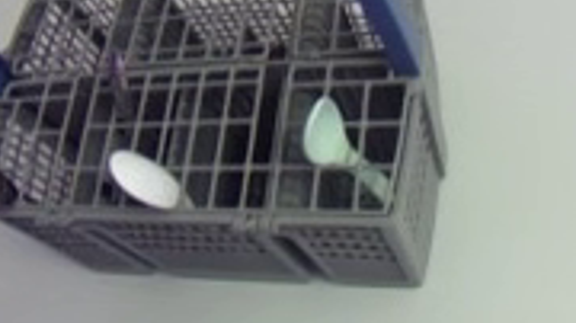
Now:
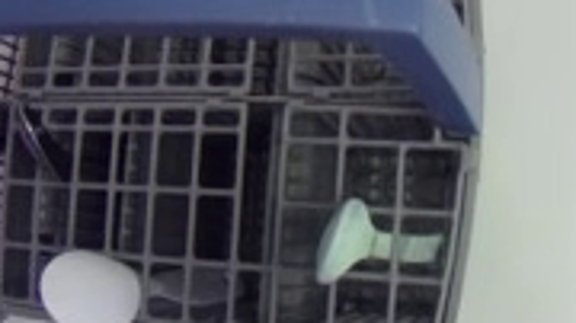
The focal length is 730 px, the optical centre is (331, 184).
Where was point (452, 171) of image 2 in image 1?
[401, 96]
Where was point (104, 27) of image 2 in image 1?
out of view
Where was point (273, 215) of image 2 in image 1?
[278, 132]
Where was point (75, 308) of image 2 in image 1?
[132, 178]
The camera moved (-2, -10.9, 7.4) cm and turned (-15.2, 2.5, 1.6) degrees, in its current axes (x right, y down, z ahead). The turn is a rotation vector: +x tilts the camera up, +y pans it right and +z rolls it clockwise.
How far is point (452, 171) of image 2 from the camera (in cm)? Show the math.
Same point in image 1: (401, 96)
Lens distortion: small
With the camera's turn undone = (401, 96) rotated by (15.2, -2.5, -1.6) degrees = (367, -113)
Disparity in y = -113 − 171 = -284 px
Pixels from centre = -113 − 184 = -297 px
Depth = (focal length × move down − pixels from centre × move ahead) ÷ disparity = (730 × (-10.9) − (-297) × 7.4) ÷ (-284) = (-7957 − (-2197.8)) ÷ (-284) = -5759.2 ÷ (-284) = 20.3 cm
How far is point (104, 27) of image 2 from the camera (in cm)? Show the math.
Same point in image 1: out of view, so can't triangulate
Depth by eye ≈ 12.7 cm
